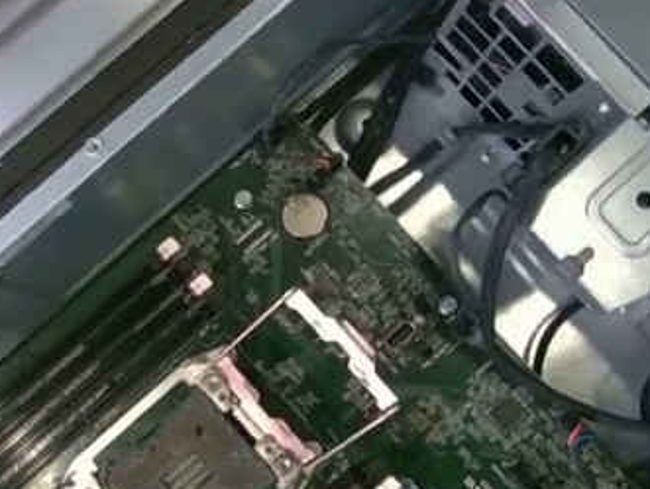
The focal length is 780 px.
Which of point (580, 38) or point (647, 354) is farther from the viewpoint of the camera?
point (647, 354)

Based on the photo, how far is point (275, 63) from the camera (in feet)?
0.872

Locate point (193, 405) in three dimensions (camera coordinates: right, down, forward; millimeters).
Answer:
(-57, 69, 328)

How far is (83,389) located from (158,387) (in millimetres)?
32

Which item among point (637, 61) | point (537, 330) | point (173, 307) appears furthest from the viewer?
point (537, 330)

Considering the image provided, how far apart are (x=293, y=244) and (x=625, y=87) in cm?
14.1

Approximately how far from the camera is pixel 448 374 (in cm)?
34.7

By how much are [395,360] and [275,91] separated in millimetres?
126

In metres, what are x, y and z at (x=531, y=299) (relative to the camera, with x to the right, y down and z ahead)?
(0.092, 0.026, 0.370)

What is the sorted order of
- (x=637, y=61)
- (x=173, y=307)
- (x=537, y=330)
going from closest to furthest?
1. (x=637, y=61)
2. (x=173, y=307)
3. (x=537, y=330)

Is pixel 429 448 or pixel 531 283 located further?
pixel 531 283

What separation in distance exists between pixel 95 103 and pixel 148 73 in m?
0.015

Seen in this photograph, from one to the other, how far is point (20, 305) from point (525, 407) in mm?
217

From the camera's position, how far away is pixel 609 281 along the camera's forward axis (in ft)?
0.906

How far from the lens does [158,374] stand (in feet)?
1.083

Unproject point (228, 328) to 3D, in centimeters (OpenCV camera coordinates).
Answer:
(-4.3, 3.7, 33.8)

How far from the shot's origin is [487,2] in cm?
30.4

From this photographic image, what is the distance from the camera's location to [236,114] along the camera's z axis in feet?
0.950

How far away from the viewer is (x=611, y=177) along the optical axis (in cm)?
28.1

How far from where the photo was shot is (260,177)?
35.0 centimetres

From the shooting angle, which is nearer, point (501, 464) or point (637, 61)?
point (637, 61)

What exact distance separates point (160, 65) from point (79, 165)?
0.033 meters

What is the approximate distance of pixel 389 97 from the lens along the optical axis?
370 mm
